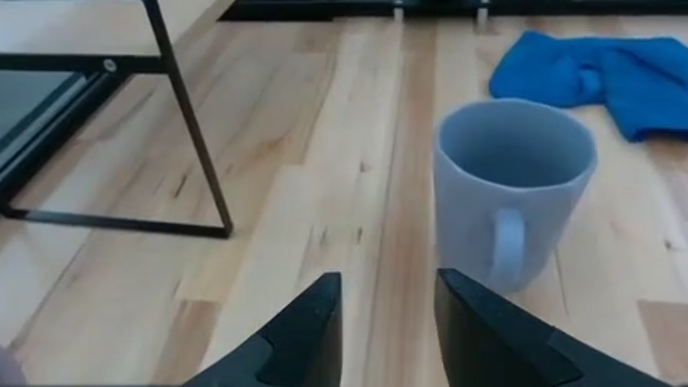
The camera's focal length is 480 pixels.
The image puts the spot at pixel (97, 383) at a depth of 29 cm.
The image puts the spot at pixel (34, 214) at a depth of 40 cm.
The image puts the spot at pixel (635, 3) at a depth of 61 cm.
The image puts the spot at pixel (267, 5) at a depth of 67 cm.
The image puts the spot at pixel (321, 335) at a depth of 7 cm.
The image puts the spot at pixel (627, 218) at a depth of 35 cm.
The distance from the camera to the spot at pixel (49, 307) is 33 cm.
